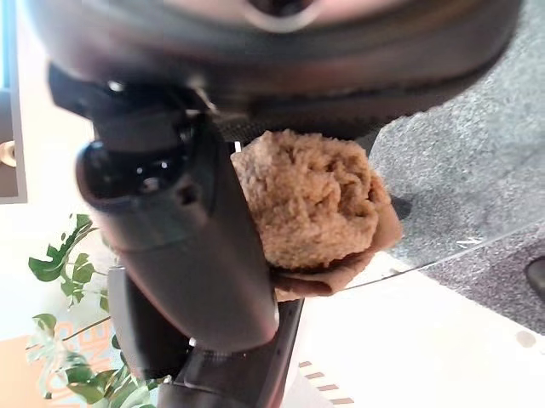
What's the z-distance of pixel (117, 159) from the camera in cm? 5.5
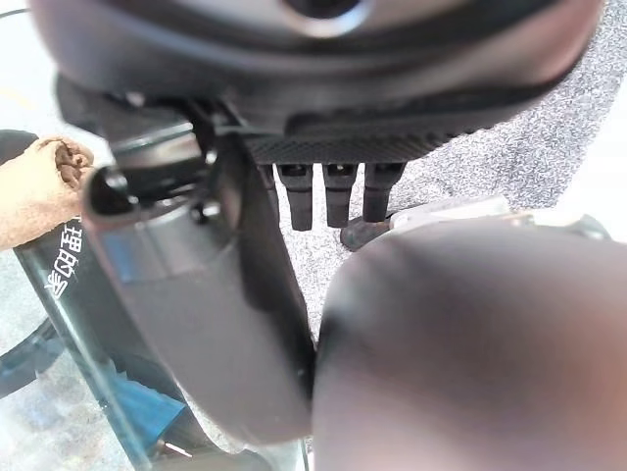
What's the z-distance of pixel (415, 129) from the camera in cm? 6.0
